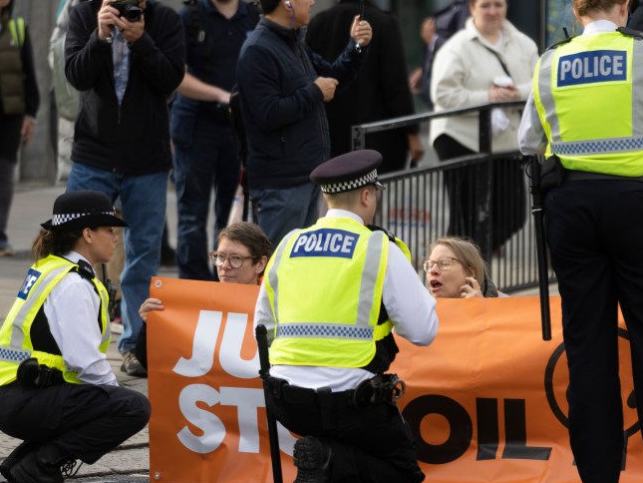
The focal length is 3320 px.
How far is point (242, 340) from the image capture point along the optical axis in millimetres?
12998

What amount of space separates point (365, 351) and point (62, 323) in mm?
1119

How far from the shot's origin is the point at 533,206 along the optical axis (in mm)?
11883

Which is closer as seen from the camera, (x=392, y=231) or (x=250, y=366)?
(x=250, y=366)

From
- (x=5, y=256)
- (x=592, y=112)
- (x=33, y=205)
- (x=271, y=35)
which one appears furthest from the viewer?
(x=33, y=205)

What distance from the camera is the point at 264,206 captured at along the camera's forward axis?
634 inches

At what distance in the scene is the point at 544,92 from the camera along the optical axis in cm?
1164

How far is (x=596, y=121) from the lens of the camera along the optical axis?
1140cm

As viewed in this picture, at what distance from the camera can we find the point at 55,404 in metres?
11.9

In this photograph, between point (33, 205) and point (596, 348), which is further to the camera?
point (33, 205)

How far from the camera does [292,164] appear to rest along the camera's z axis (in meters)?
16.0

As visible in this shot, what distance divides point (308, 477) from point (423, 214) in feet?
21.3

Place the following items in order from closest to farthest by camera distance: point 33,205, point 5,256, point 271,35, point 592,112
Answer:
point 592,112 < point 271,35 < point 5,256 < point 33,205

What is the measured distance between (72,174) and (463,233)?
2825 millimetres

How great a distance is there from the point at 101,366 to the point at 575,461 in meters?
1.76

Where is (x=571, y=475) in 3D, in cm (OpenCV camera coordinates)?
(94, 88, 1252)

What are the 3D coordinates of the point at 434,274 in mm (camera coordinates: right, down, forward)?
(469, 139, 13832)

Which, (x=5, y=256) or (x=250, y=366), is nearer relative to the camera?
(x=250, y=366)

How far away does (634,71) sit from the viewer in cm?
1133

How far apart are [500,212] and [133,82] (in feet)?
11.4

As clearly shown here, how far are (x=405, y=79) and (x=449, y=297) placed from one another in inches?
216

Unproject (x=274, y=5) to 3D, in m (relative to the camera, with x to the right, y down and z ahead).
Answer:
(-0.22, -1.13, 15.88)

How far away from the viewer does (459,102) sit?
19974 millimetres
